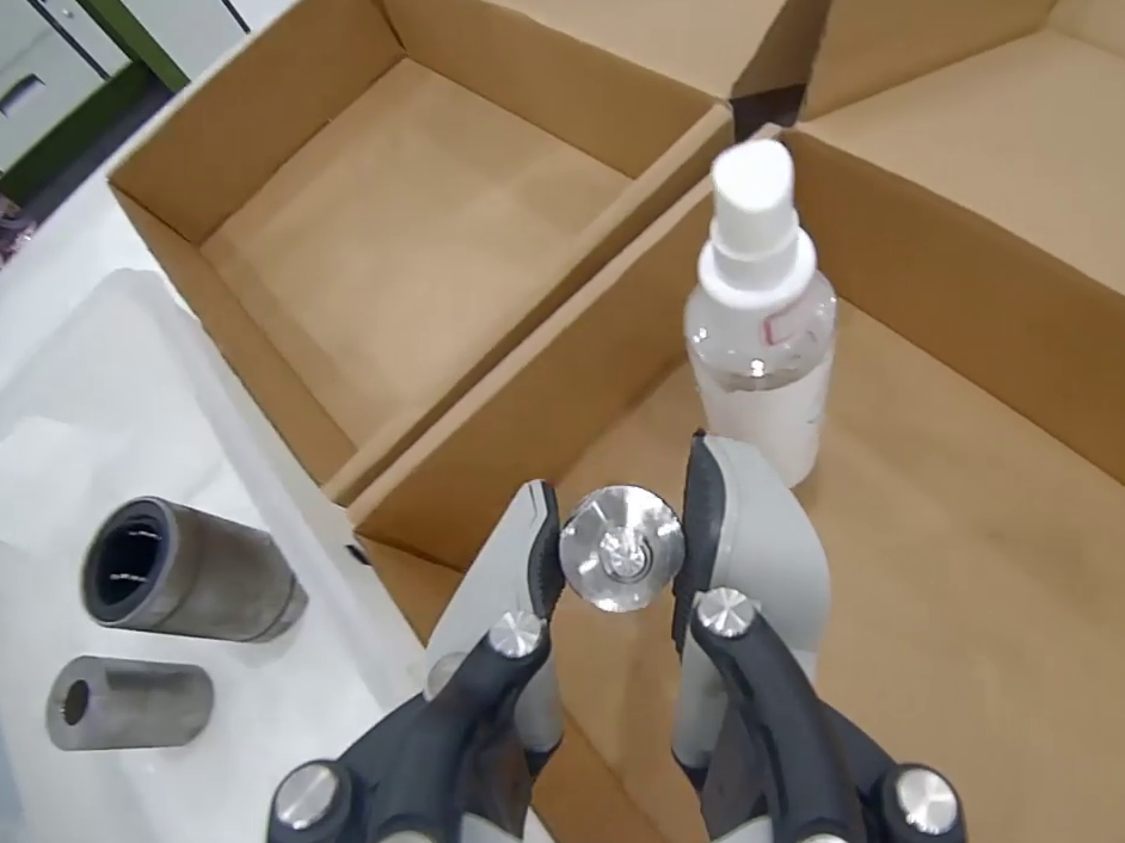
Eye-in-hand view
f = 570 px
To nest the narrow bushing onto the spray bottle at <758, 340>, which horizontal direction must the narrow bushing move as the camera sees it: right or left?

right

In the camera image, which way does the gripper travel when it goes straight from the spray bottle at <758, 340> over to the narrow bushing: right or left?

left

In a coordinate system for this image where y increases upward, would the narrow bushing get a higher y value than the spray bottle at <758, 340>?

no

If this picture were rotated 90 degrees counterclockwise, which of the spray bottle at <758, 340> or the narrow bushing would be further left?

the spray bottle

